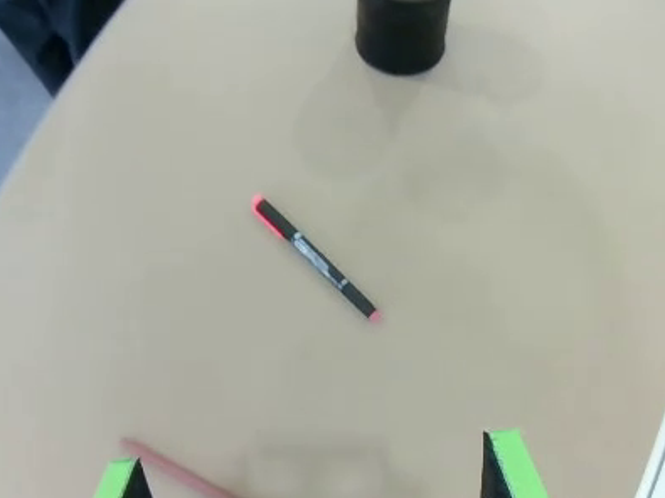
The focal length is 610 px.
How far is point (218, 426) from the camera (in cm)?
44.8
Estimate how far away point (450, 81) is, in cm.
50.8
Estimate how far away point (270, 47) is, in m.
0.531
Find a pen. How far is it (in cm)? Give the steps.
Position in the image: (273, 219)
Edges: (253, 199), (378, 319)
Size in the image = sqrt((378 - 253)**2 + (319 - 199)**2) = 173 px
Actual size ~ 13.7 cm
Distance from the camera = focal length * actual size / size in the image = 610 * 13.7 / 173 = 48.3 cm
